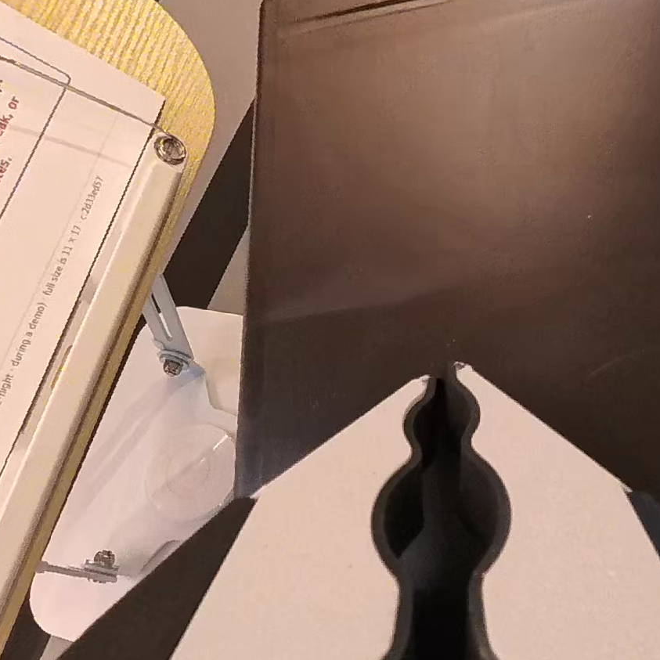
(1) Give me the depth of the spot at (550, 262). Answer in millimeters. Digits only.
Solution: 162
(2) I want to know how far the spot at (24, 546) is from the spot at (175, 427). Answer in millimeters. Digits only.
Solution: 205
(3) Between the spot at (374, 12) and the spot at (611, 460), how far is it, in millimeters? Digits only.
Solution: 170
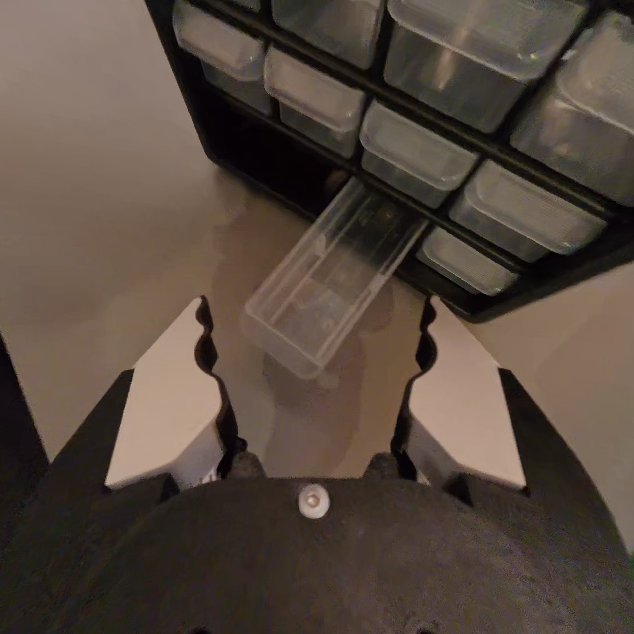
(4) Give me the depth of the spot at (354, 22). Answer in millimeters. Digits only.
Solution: 106
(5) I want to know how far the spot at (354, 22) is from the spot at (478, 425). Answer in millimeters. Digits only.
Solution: 152
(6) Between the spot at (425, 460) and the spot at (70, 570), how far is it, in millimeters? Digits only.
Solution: 73
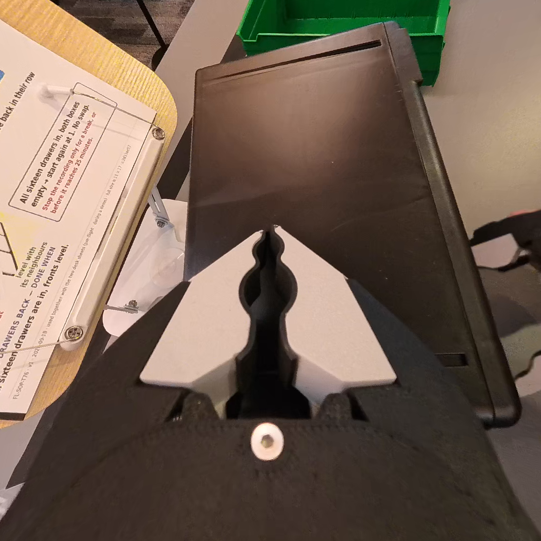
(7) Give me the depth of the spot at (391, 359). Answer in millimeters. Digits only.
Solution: 69
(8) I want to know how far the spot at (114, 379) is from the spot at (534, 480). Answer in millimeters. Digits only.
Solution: 403
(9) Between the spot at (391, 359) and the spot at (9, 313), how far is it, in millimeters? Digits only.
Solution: 258
